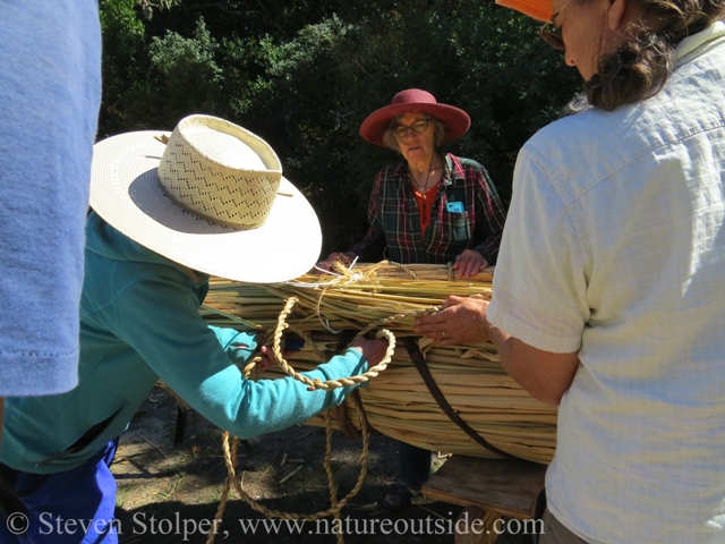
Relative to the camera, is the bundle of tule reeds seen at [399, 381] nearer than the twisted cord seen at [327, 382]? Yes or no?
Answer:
no
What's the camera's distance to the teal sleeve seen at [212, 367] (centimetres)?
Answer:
162.1 centimetres from the camera.
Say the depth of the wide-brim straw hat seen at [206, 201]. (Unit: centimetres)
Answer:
164.1 centimetres or so.
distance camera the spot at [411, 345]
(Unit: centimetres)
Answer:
Estimated at 198.8 centimetres.
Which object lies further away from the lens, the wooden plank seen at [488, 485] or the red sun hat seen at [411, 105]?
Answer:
That's the red sun hat.
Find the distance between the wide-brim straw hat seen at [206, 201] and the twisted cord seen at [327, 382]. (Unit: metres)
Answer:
Roughly 0.428 metres in a straight line.
